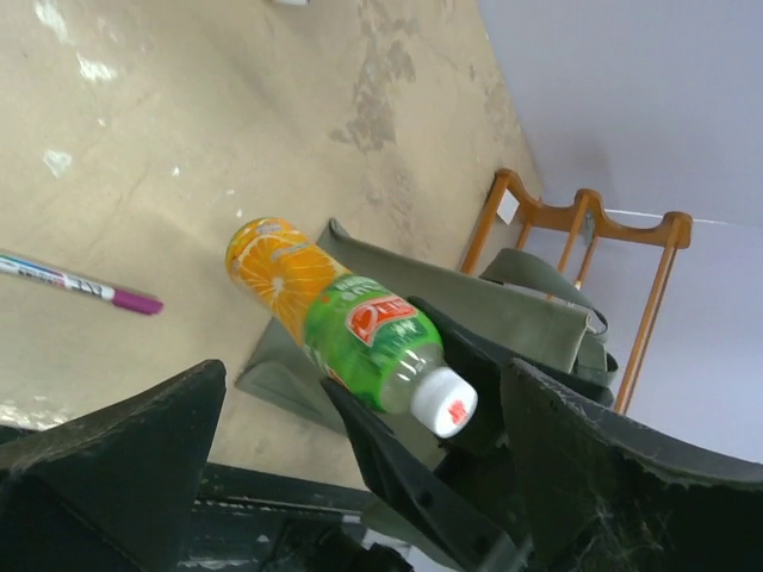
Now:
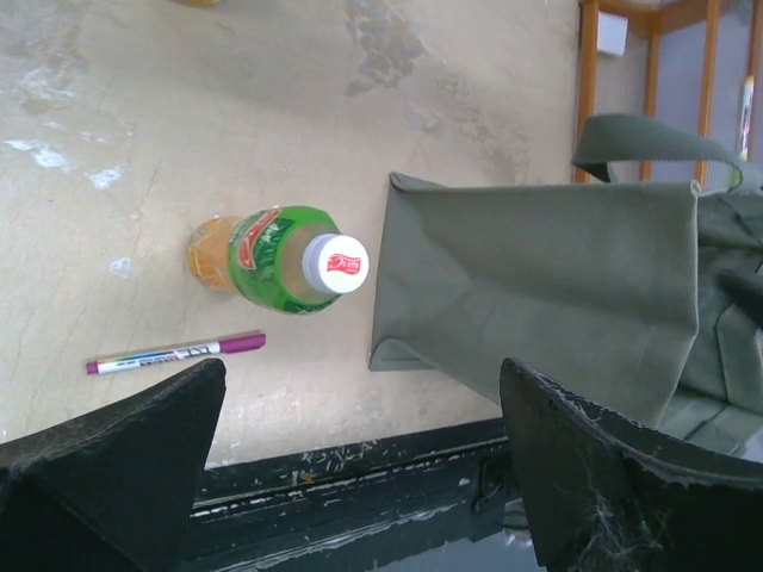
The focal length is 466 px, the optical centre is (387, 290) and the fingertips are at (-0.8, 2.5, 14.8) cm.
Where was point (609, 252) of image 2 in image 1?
[508, 344]
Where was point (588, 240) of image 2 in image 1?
[494, 332]
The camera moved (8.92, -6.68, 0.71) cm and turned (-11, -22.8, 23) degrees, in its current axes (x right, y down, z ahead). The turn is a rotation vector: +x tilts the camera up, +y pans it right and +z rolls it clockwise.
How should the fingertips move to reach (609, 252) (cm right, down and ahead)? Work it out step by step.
Match in image 1: (508, 344)
Lens distortion: small
Without the rotation = (508, 344) rotated by (11, 22.8, -23) degrees = (735, 151)
Disparity in x = 735 - 609 = 126 px
Pixels from centre = 735 - 387 = 348 px
Depth = (focal length * move right - pixels from centre * move ahead) / disparity = (466 * 8.92 - 348 * 0.71) / 126 = (4156.72 - 247.08) / 126 = 3909.64 / 126 = 31.0 cm
Right of the camera: about 14.9 cm
Down from the camera: about -2.6 cm
Offset = (right, down, depth) - fingertips = (14.9, -2.6, 31.0) - (-0.8, 2.5, 14.8) = (15.7, -5.1, 16.2) cm
Between the fingers? no
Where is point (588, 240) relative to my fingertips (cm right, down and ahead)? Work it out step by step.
Match in image 1: (494, 332)
Lens distortion: small
Without the rotation = (494, 332) rotated by (11, 22.8, -23) degrees = (710, 145)
Disparity in x = 710 - 588 = 122 px
Pixels from centre = 710 - 387 = 323 px
Depth = (focal length * move right - pixels from centre * move ahead) / disparity = (466 * 8.92 - 323 * 0.71) / 122 = (4156.72 - 229.33) / 122 = 3927.39 / 122 = 32.2 cm
Right of the camera = (x - centre x) * depth / focal length = (588 - 387) * 32.2 / 466 = 13.9 cm
Down from the camera = (y - centre y) * depth / focal length = (240 - 290) * 32.2 / 466 = -3.5 cm
Offset = (right, down, depth) - fingertips = (13.9, -3.5, 32.2) - (-0.8, 2.5, 14.8) = (14.7, -6.0, 17.4) cm
Between the fingers? no
